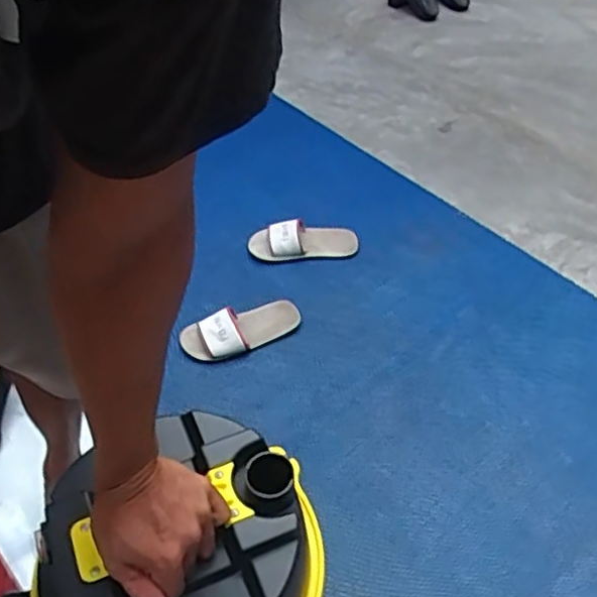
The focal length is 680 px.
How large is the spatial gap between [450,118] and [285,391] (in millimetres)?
982

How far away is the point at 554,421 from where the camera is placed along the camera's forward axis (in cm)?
135.8

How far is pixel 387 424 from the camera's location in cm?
134.3

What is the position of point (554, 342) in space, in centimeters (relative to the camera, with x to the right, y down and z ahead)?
(54.8, 9.4, 145.5)

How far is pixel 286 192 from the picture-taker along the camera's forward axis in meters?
1.66

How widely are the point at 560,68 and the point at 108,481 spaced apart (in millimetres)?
1874

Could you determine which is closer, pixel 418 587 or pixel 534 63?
pixel 418 587

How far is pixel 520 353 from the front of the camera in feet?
4.77

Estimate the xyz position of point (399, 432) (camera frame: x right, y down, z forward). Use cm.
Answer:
(19.9, 26.2, 133.2)

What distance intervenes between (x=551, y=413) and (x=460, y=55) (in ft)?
3.97

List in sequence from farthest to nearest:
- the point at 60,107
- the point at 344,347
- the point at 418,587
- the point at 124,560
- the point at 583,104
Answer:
1. the point at 583,104
2. the point at 344,347
3. the point at 418,587
4. the point at 124,560
5. the point at 60,107

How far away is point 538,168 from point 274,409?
0.99 metres

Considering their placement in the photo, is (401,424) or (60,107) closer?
(60,107)

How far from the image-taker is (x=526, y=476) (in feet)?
4.21

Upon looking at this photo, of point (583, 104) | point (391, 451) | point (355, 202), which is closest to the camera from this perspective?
point (391, 451)

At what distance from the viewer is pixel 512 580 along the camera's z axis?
115.0 centimetres

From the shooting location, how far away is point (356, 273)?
159.1 centimetres

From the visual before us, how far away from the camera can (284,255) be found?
5.195ft

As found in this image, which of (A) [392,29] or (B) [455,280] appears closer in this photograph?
(B) [455,280]

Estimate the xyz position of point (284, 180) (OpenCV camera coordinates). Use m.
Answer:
(-0.034, -0.292, 1.671)

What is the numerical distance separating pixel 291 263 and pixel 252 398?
1.201ft

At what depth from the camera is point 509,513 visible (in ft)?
4.05

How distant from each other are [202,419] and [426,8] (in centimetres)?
183.3
